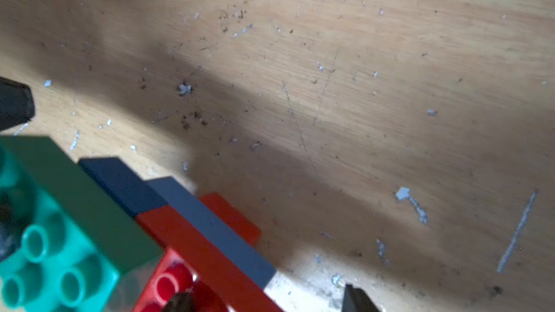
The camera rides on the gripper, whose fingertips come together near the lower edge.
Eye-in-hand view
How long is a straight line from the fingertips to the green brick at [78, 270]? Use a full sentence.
The gap between the jaw tips and the green brick is about 0.053 metres.

